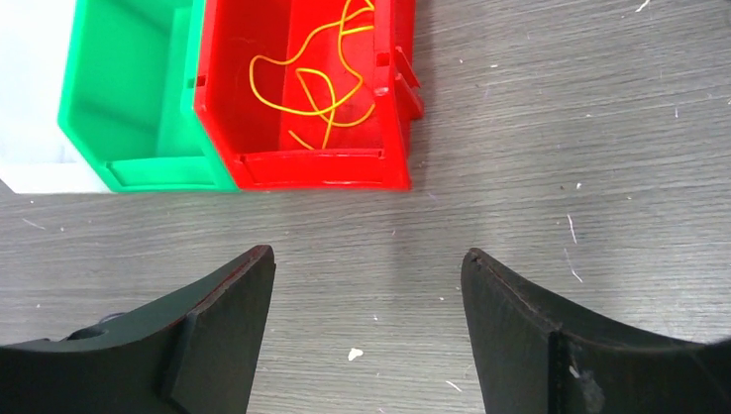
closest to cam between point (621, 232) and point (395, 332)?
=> point (621, 232)
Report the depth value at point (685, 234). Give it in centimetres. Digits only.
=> 21.9
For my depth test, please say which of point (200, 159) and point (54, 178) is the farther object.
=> point (54, 178)
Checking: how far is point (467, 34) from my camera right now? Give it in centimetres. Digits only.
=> 27.9
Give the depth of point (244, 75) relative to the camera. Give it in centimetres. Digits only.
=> 28.1
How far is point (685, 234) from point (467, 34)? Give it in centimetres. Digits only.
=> 17.4
